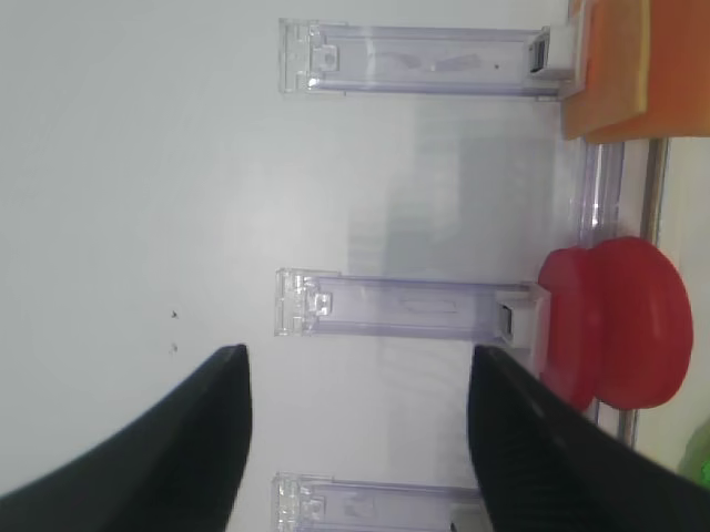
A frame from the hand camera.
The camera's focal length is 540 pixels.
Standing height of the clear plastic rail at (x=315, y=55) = 1.7in
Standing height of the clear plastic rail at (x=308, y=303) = 1.9in
